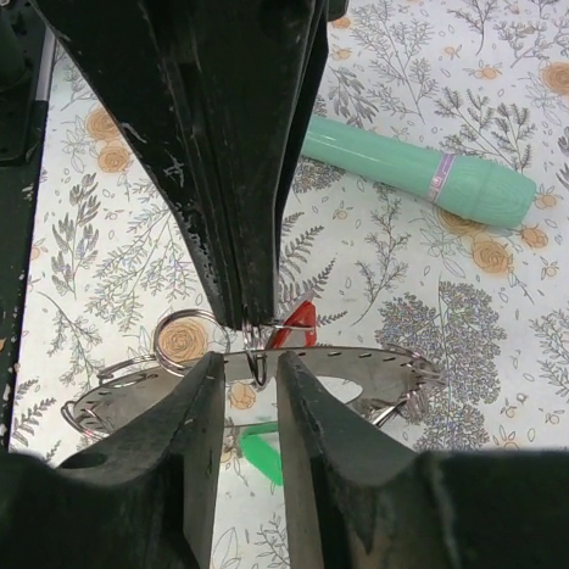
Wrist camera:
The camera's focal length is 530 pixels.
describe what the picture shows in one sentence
A black gripper is positioned at a metal ring with wire loops and red and green pieces near it, above a floral-patterned cloth where a mint-green cylindrical object lies.

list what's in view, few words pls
black gripper, metal ring with wire loops, red tag, green tag, mint-green cylinder, floral tablecloth

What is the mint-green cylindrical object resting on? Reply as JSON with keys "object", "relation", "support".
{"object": "mint-green cylindrical object", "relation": "on", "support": "floral-patterned cloth"}

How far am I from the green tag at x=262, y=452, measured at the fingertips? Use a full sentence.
From the end effector fingertips to the green tag at x=262, y=452 it is 19.6 centimeters.

